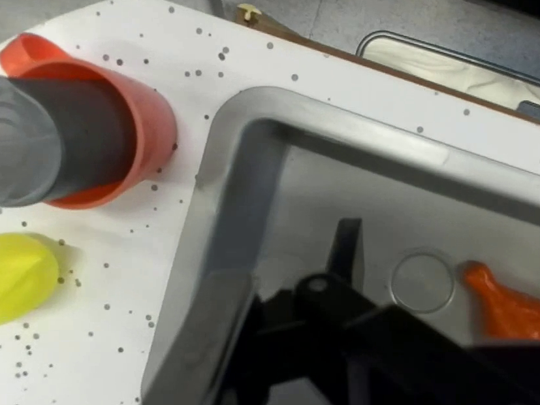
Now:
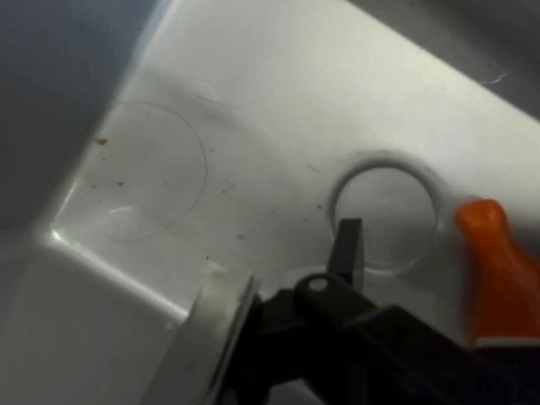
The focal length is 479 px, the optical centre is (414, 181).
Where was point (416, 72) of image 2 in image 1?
[420, 202]
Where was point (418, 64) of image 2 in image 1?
[420, 197]
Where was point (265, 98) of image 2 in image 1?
hidden
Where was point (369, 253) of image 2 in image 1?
[417, 308]
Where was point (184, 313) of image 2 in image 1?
hidden
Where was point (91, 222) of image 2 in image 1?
hidden
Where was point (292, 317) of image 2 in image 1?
on the gripper
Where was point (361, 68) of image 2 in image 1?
[388, 207]
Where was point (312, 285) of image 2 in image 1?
on the gripper
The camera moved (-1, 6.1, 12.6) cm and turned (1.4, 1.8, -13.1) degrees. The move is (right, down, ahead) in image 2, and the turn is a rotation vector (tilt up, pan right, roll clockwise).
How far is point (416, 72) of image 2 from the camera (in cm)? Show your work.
Match in image 1: (420, 202)
Lens distortion: small
Corrected for the turn = (420, 202) rotated by (-1.4, -1.8, 13.1) degrees = (399, 213)
Shift in y = 213 - 72 = 141 px
Pixels from centre = 213 - 181 = 32 px
Depth = (focal length * move down - pixels from centre * move ahead) / shift = (479 * 6.1 - 32 * 12.6) / 141 = (2921.9 - 403.2) / 141 = 2518.7 / 141 = 17.9 cm
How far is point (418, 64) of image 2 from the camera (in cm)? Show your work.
Match in image 1: (420, 197)
Lens distortion: small
Corrected for the turn = (420, 197) rotated by (-1.4, -1.8, 13.1) degrees = (400, 208)
Shift in y = 208 - 64 = 144 px
Pixels from centre = 208 - 181 = 27 px
Depth = (focal length * move down - pixels from centre * move ahead) / shift = (479 * 6.1 - 27 * 12.6) / 144 = (2921.9 - 340.2) / 144 = 2581.7 / 144 = 17.9 cm
